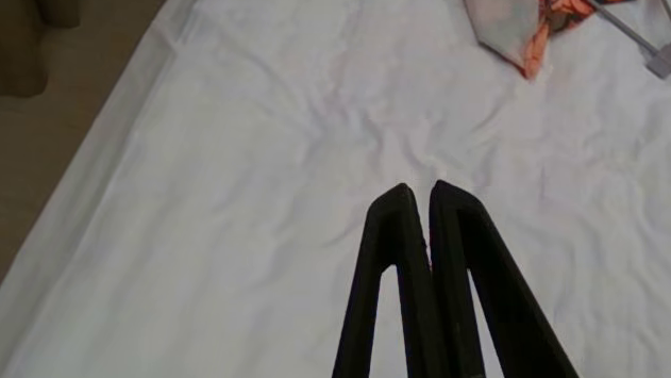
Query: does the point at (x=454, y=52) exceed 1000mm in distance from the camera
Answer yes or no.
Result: no
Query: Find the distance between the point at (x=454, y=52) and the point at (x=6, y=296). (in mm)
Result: approximately 569mm
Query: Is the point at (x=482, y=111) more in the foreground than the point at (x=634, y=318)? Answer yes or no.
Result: no
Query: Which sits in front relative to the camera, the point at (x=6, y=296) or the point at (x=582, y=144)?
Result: the point at (x=6, y=296)
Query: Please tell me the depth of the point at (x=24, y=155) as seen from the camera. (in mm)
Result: approximately 1460mm
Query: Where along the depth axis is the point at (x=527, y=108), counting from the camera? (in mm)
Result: approximately 822mm
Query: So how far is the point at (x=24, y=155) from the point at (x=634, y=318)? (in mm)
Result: approximately 1250mm
